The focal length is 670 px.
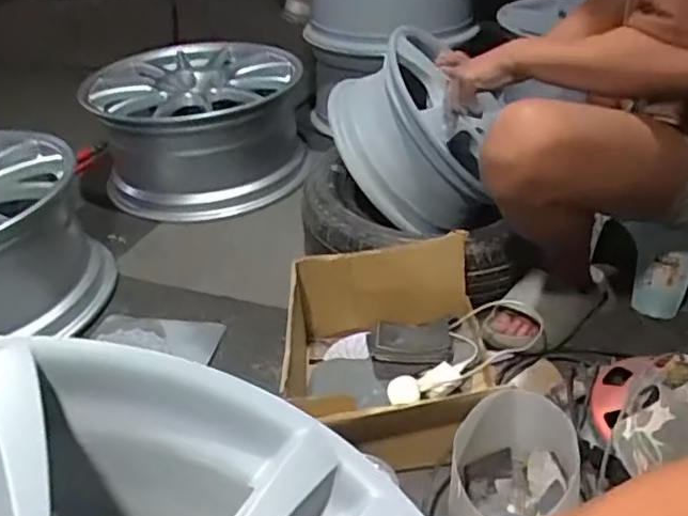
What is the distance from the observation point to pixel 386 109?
1113mm

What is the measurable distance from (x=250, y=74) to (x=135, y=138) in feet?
0.938

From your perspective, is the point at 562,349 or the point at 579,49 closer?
the point at 579,49

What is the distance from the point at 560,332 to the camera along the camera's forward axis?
1.066 m

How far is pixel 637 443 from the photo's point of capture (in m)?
0.505

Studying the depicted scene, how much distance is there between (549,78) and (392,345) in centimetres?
46.3

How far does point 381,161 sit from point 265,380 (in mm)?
412

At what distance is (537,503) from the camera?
2.613ft

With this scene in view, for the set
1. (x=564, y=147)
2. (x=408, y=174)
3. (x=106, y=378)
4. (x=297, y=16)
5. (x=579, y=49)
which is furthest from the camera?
(x=297, y=16)

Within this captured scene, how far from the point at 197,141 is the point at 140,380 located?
93.0 centimetres

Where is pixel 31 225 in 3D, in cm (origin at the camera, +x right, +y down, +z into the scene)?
(-51.6, -5.3, 114.3)

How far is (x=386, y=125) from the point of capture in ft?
3.643

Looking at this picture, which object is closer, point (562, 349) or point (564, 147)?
point (564, 147)

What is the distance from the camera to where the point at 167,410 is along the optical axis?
52.6 cm

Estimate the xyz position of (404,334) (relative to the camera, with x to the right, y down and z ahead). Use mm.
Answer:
(98, 124, 1070)

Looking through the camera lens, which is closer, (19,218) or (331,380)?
(331,380)

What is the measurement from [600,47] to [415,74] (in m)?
0.416

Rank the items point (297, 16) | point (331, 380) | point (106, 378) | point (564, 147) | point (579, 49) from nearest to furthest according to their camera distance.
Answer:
point (106, 378) → point (564, 147) → point (579, 49) → point (331, 380) → point (297, 16)

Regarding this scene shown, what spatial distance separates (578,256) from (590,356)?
0.159m

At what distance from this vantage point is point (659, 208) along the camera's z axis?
0.882 meters

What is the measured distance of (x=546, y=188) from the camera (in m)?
0.770

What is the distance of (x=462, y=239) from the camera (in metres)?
1.048

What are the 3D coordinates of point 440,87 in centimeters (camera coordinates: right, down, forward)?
(16.7, -29.4, 113.6)
